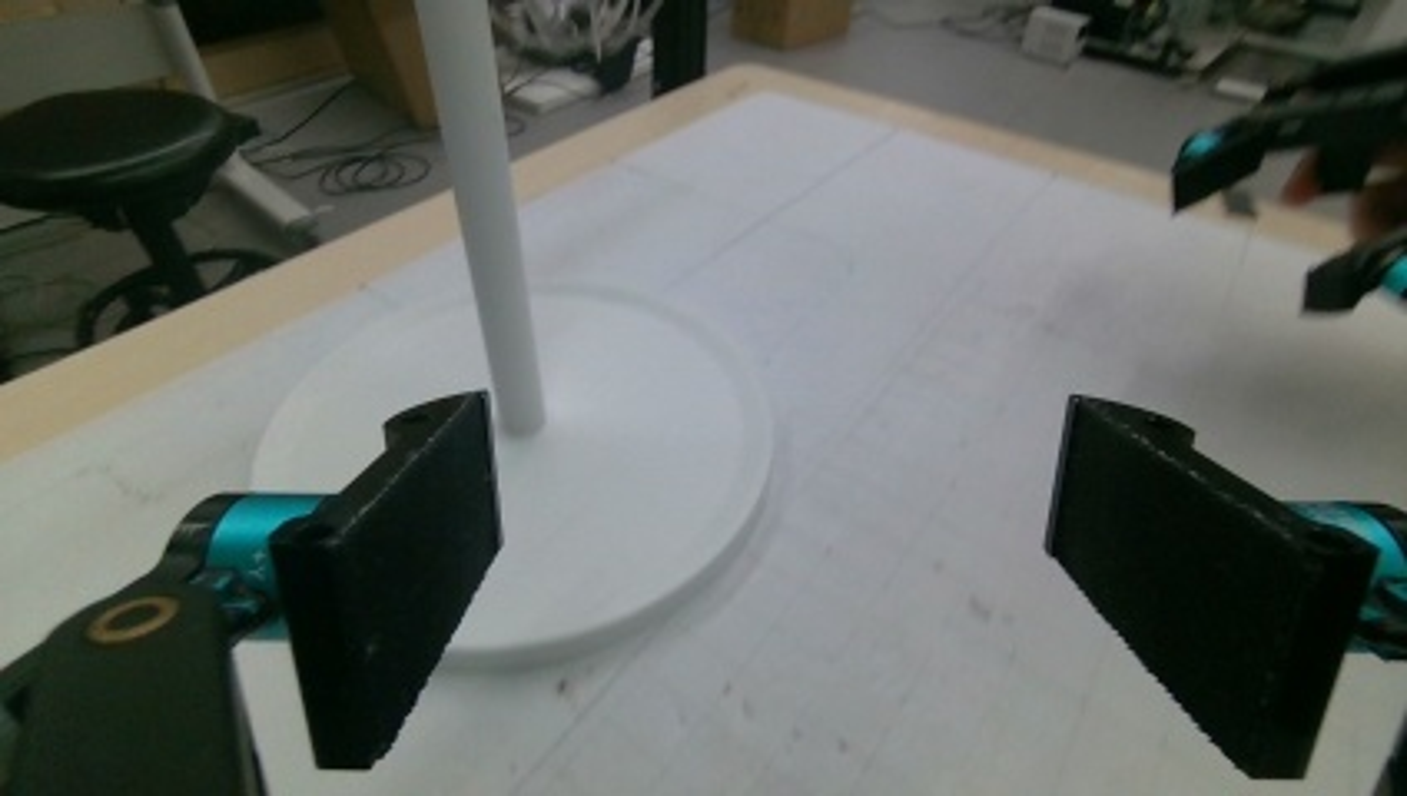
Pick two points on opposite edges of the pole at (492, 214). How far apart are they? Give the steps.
Actual span ≈ 1.8 cm
Edges: (460, 220), (516, 210)
Span in pixels = sqrt((516 - 460)^2 + (220 - 210)^2) = 57 px
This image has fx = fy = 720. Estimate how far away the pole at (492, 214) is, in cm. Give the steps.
Depth = focal length * actual span / span in pixels = 720 * 1.8 / 57 = 22.7 cm
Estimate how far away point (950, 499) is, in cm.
29.3
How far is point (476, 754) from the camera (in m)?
0.212
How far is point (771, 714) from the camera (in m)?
0.224
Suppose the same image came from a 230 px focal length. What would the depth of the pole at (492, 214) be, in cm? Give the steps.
Depth = focal length * actual span / span in pixels = 230 * 1.8 / 57 = 7.3 cm
